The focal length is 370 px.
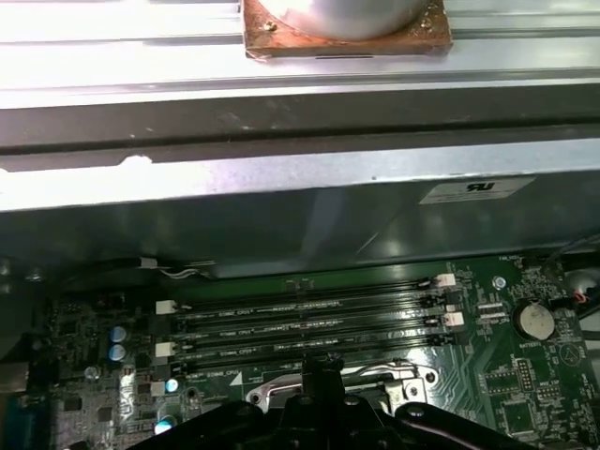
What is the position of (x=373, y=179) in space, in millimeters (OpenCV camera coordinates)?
(14, -9, 68)

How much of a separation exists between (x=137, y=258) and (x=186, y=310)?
5.3 centimetres

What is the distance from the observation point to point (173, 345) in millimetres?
183

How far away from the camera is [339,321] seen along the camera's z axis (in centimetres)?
20.6

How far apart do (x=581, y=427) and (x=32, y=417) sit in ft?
0.937

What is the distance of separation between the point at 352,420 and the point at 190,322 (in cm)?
11.9

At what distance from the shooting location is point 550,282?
223 mm

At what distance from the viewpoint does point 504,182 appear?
0.347 ft

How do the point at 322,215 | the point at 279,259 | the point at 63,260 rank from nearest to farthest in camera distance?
the point at 322,215 < the point at 63,260 < the point at 279,259

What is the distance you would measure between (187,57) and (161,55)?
1.8 cm

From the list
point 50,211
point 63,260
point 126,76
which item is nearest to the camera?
point 50,211

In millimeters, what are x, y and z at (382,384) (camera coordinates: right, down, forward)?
(44, 82, 195)

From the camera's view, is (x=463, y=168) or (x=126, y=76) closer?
(x=463, y=168)

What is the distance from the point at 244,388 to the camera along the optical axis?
0.638 ft

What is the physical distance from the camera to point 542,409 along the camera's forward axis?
0.202m

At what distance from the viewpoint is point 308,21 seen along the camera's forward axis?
266 millimetres

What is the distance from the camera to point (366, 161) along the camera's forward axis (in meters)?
0.068

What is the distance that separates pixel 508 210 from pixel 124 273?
0.543ft

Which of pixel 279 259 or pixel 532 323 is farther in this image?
pixel 532 323

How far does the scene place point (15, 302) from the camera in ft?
0.481

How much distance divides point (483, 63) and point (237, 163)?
0.286m

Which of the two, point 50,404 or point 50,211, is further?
point 50,404

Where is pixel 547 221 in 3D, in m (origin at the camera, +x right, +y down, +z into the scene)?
(0.108, -0.004, 0.160)
